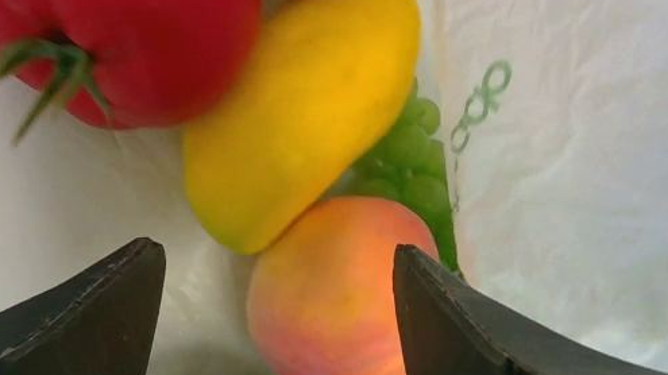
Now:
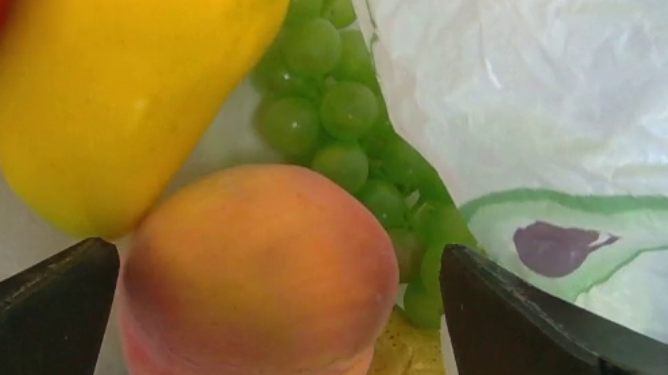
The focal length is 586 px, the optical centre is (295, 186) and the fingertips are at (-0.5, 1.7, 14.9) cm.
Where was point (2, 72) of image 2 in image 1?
[212, 125]
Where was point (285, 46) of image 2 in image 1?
[389, 142]
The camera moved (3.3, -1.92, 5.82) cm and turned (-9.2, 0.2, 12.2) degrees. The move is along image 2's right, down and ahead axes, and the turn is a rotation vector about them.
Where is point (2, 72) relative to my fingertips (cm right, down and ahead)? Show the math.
Same point in image 1: (212, 125)
Lens distortion: small
Corrected for the turn = (212, 125) rotated by (9.2, -0.2, -12.2) degrees = (186, 48)
Parallax in x = 186 - 2 = 184 px
Pixels from centre = 186 - 295 = -109 px
Depth = (focal length · move right - pixels from centre · move ahead) / parallax = (586 · 3.3 - (-109) · 5.82) / 184 = (1933.8 - (-634.38)) / 184 = 2568.18 / 184 = 14.0 cm
Right of the camera = (x - centre x) · depth / focal length = (2 - 295) · 14.0 / 586 = -7.0 cm
Down from the camera = (y - centre y) · depth / focal length = (72 - 186) · 14.0 / 586 = -2.7 cm
From the fingertips = (right, down, depth) - fingertips = (-7.0, -2.7, 14.0) - (-0.5, 1.7, 14.9) = (-6.5, -4.4, -0.9) cm
Between the fingers? no
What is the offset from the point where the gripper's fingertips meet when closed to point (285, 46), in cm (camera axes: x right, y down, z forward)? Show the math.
Same point in image 1: (389, 142)
Lens distortion: small
Corrected for the turn = (389, 142) rotated by (9.2, -0.2, -12.2) degrees = (368, 27)
Parallax in x = 368 - 285 = 83 px
Pixels from centre = 368 - 295 = 73 px
Depth = (focal length · move right - pixels from centre · move ahead) / parallax = (586 · 3.3 - 73 · 5.82) / 83 = (1933.8 - 424.86) / 83 = 1508.94 / 83 = 18.2 cm
Right of the camera = (x - centre x) · depth / focal length = (285 - 295) · 18.2 / 586 = -0.3 cm
Down from the camera = (y - centre y) · depth / focal length = (46 - 186) · 18.2 / 586 = -4.3 cm
From the fingertips = (right, down, depth) - fingertips = (-0.3, -4.3, 18.2) - (-0.5, 1.7, 14.9) = (0.2, -6.0, 3.3) cm
Between the fingers? no
